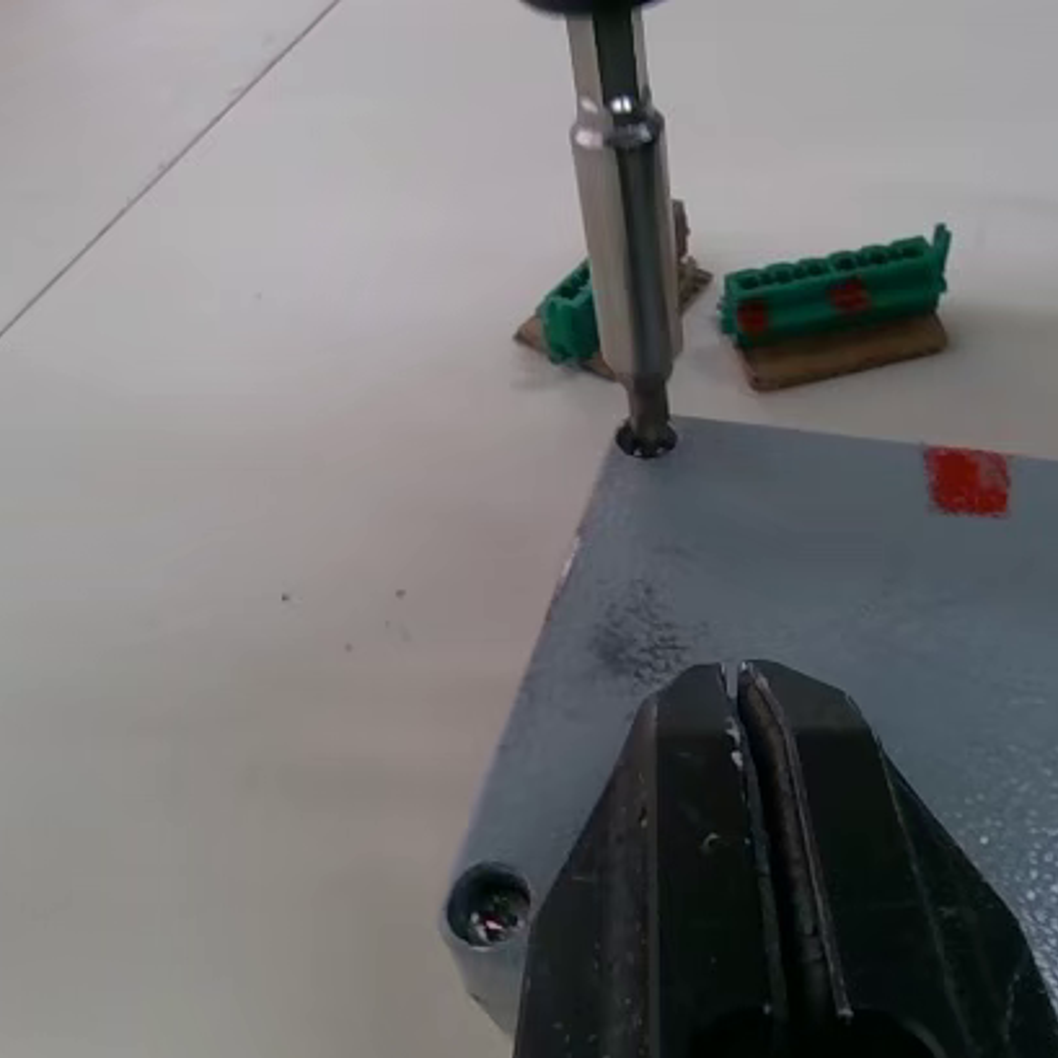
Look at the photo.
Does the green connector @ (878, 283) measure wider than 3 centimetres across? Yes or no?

No

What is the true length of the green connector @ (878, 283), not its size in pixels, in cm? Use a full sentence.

The physical length of the green connector @ (878, 283) comes to roughly 4.8 centimetres.

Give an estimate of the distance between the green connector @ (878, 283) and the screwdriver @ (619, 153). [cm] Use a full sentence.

The Euclidean distance from the green connector @ (878, 283) to the screwdriver @ (619, 153) measures 12.9 centimetres.

